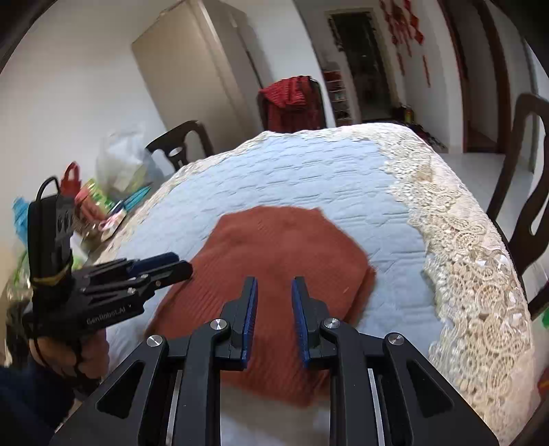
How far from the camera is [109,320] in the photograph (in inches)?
3.91

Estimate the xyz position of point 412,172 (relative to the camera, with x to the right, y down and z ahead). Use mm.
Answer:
(210, -88, 257)

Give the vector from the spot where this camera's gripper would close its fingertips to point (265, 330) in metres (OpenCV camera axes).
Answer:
(-0.006, 0.032, 0.005)

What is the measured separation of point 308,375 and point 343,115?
3338mm

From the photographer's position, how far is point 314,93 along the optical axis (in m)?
0.872

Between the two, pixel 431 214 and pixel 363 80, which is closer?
pixel 431 214

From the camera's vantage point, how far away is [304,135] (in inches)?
20.69

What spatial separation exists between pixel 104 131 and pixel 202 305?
1.228m

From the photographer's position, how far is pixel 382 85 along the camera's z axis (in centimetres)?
262.5

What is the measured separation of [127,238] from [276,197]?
399mm

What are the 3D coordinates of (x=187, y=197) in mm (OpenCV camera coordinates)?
(-206, -81, 481)

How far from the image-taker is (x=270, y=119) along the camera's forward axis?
105.6cm

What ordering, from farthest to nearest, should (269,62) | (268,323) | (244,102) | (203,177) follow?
(269,62)
(244,102)
(203,177)
(268,323)

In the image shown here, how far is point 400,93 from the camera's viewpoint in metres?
2.281

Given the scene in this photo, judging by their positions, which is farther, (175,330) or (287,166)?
(287,166)

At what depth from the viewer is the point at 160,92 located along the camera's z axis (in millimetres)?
1032

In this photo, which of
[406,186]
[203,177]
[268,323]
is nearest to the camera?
[268,323]

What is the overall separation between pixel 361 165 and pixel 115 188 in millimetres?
1036

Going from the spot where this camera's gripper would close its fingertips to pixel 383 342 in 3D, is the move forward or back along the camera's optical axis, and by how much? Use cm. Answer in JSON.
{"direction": "back", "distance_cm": 6.4}

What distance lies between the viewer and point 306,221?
0.212 m

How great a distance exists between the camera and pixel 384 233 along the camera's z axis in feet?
0.676

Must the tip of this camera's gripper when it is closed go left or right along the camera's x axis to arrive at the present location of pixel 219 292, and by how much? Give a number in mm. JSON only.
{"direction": "left", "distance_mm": 46}

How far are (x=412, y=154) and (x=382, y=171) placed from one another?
87 millimetres

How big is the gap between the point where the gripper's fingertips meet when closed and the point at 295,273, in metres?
0.039

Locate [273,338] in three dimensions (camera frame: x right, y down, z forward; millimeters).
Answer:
(1, 72, 129)

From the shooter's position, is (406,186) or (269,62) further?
(269,62)

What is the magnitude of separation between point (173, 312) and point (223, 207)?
0.235 meters
